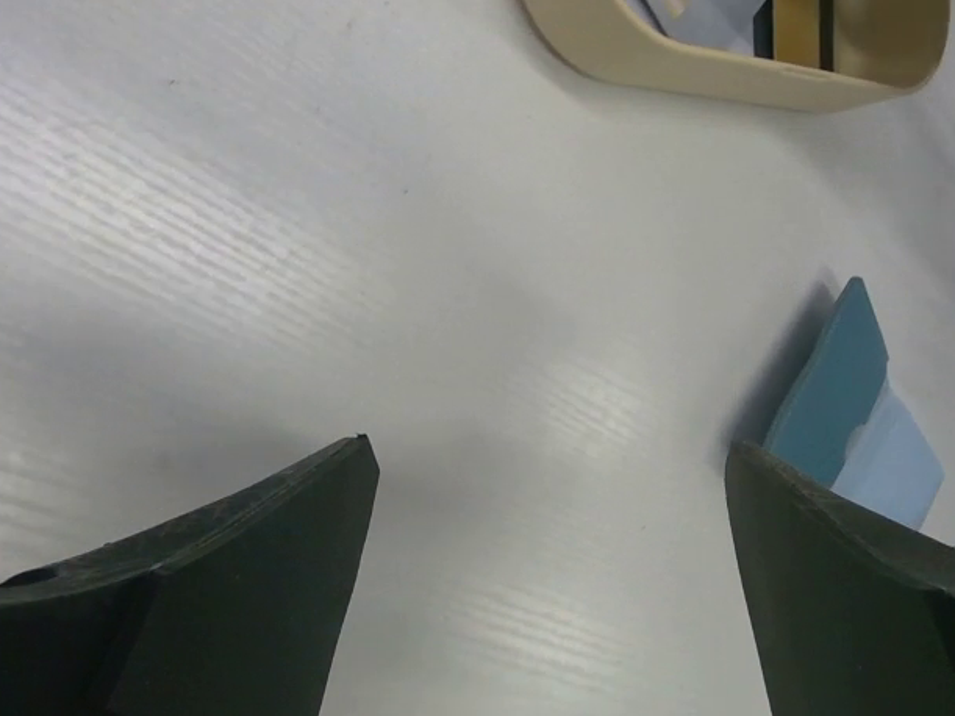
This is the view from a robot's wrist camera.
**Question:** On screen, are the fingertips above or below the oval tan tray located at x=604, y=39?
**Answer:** The fingertips appear below the oval tan tray located at x=604, y=39 in the image.

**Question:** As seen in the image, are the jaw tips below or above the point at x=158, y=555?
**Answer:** In the image, the jaw tips are above the point at x=158, y=555.

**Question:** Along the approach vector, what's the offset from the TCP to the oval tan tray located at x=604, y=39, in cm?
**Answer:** Ignoring sideways offset, the oval tan tray located at x=604, y=39 is ahead of the fingertips along the tool axis by 12.3 cm.

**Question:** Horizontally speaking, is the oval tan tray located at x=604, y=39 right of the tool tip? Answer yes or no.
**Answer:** Yes

